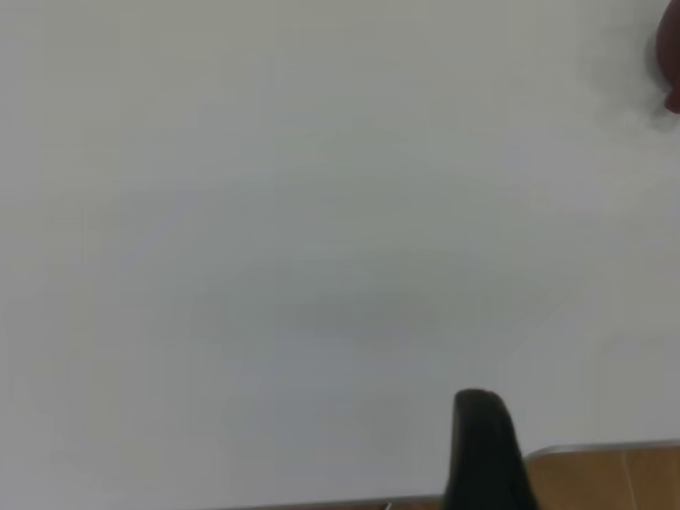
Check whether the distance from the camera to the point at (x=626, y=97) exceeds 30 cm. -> Yep.
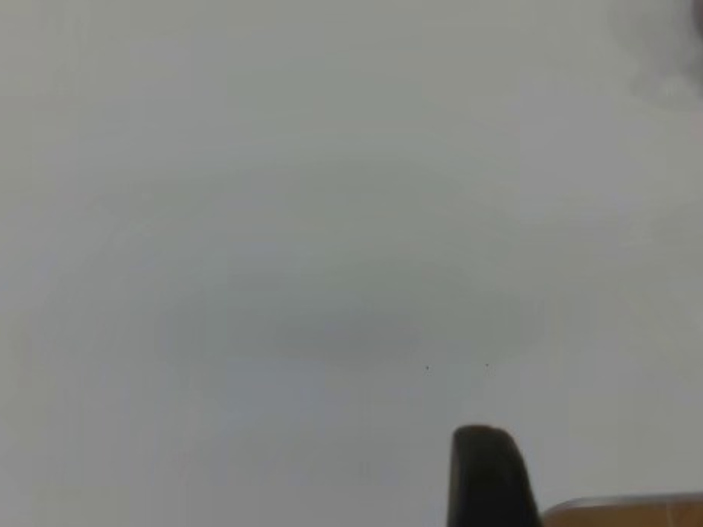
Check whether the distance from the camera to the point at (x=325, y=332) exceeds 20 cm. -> Yep.
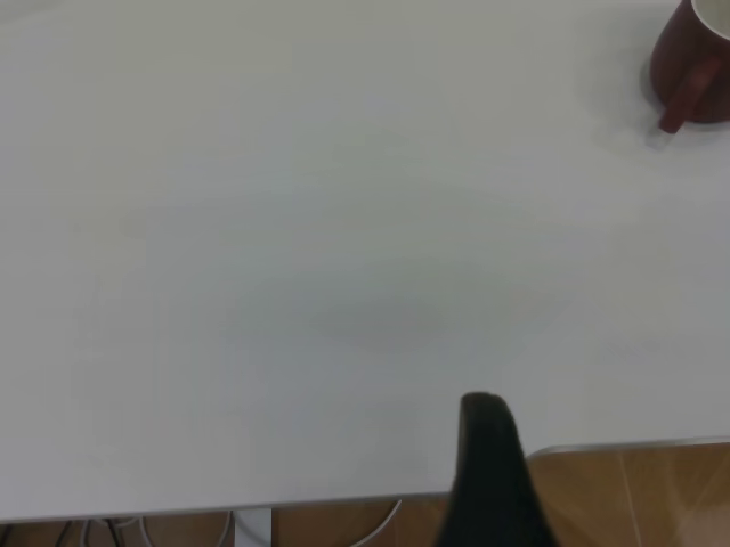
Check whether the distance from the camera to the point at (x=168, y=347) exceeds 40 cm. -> Yep.
